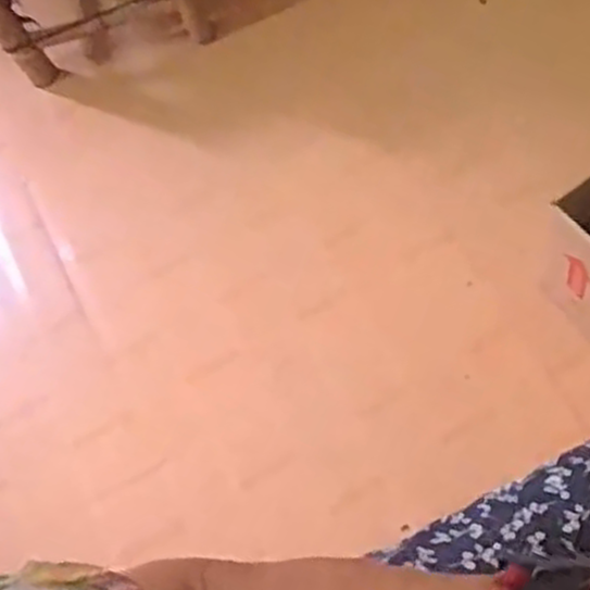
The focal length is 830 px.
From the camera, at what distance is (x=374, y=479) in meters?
1.036

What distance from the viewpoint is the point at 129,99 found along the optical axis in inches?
51.01

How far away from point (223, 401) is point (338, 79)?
0.491m

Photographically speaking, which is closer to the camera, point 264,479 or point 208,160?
point 264,479

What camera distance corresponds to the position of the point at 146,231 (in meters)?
1.210

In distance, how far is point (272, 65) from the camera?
4.102ft

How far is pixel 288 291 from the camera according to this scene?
1.141 m

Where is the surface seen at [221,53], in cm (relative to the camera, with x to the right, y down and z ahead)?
(-10.6, -36.4, 128.5)

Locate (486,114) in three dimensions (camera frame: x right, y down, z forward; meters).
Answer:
(0.277, -0.262, 1.171)

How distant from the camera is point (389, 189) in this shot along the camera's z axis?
45.31 inches

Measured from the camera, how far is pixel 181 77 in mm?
1290

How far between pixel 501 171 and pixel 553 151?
0.080m

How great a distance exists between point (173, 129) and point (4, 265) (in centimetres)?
30.1

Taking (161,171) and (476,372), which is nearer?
(476,372)

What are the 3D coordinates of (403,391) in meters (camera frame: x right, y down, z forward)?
(0.143, 0.125, 1.068)

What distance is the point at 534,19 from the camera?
1.227 metres

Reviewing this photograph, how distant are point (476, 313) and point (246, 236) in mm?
336

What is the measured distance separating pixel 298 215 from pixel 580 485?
65.2cm

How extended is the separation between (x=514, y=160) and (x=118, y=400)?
2.045ft

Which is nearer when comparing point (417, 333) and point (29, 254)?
point (417, 333)

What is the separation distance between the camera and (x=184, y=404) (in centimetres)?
112.5
